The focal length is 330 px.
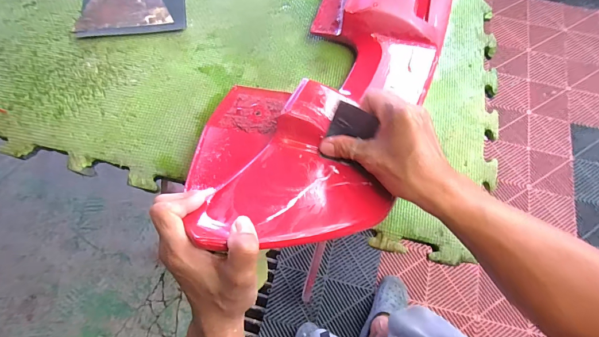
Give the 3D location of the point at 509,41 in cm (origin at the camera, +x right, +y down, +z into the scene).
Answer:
(108.9, -65.9, 169.0)

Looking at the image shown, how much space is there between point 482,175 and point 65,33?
62.5cm

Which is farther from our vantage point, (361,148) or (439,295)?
(439,295)

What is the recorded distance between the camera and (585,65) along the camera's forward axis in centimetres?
161.8

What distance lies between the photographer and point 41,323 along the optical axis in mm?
1134

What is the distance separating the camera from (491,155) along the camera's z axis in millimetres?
1474

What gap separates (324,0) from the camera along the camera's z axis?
52.0 cm

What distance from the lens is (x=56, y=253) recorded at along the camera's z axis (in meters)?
1.218

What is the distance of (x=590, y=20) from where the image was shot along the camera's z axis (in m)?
1.702

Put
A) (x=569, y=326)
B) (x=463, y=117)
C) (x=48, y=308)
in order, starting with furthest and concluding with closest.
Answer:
(x=48, y=308), (x=463, y=117), (x=569, y=326)

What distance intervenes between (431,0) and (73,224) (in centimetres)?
140.3

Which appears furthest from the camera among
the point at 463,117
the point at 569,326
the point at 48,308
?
the point at 48,308

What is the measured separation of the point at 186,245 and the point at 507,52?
191.0cm

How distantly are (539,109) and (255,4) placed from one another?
5.179ft

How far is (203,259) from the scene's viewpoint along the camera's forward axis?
10.90 inches

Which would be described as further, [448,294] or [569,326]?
[448,294]

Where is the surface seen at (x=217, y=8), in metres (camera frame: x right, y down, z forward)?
(-0.129, -0.252, 0.517)

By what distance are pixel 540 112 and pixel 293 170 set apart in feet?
5.501

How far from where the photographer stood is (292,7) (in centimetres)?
52.5

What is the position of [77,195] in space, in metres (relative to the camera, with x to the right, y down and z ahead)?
(-0.882, 0.106, 1.301)

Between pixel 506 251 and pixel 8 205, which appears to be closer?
pixel 506 251

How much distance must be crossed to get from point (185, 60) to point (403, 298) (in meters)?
1.120

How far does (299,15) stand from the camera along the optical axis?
1.693 feet
